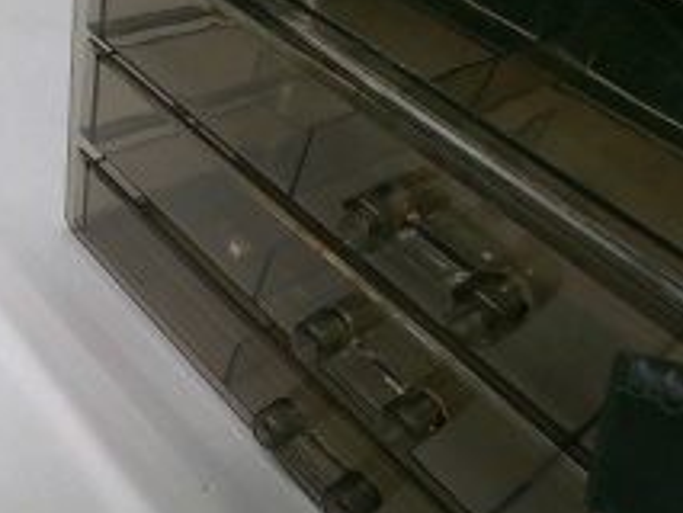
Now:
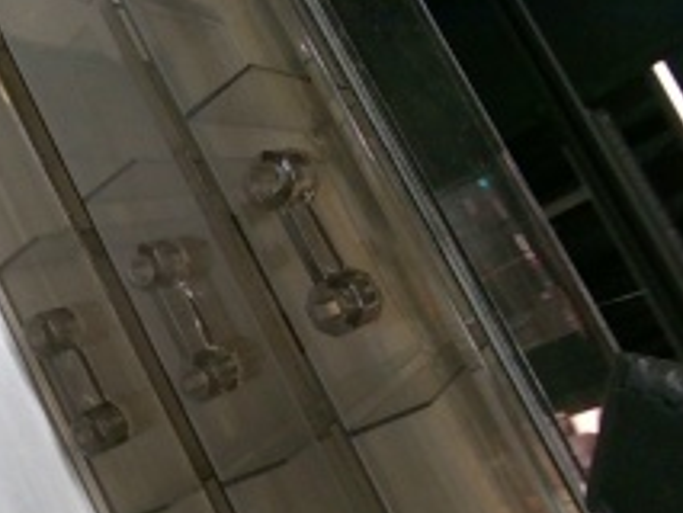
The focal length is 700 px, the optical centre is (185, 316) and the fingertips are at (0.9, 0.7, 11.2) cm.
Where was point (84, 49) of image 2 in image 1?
[194, 175]
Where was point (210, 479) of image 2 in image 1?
out of view
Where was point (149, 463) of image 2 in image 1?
out of view
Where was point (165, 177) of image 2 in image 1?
[304, 255]
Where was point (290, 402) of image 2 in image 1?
[513, 421]
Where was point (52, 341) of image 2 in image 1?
[275, 433]
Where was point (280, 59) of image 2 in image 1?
[341, 102]
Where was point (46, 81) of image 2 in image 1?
[186, 215]
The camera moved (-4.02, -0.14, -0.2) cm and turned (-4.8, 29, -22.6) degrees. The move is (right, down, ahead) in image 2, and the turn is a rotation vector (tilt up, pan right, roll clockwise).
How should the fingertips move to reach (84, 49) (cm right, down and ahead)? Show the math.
In image 1: (194, 175)
Lens distortion: small
With the camera's turn undone = (194, 175) rotated by (4.8, -29, 22.6) degrees = (-106, 34)
Shift in x = -106 - 84 = -190 px
Pixels from centre = -106 - 185 = -291 px
Depth = (focal length * move right - pixels from centre * move ahead) / shift = (700 * (-4.02) - (-291) * (-0.2)) / (-190) = (-2814 - 58.2) / (-190) = -2872.2 / (-190) = 15.1 cm
Right of the camera = (x - centre x) * depth / focal length = (84 - 185) * 15.1 / 700 = -2.2 cm
Down from the camera = (y - centre y) * depth / focal length = (49 - 316) * 15.1 / 700 = -5.8 cm
Offset = (right, down, depth) - fingertips = (-2.2, -5.8, 15.1) - (0.9, 0.7, 11.2) = (-3.1, -6.5, 3.9) cm
Between the fingers? no
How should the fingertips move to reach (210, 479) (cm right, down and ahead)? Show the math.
In image 1: out of view, so can't triangulate
Depth ~ 15.4 cm
Right of the camera = (x - centre x) * depth / focal length = (210 - 185) * 15.4 / 700 = 0.6 cm
Down from the camera = (y - centre y) * depth / focal length = (479 - 316) * 15.4 / 700 = 3.6 cm
Offset = (right, down, depth) - fingertips = (0.6, 3.6, 15.4) - (0.9, 0.7, 11.2) = (-0.3, 2.9, 4.2) cm
Between the fingers? no
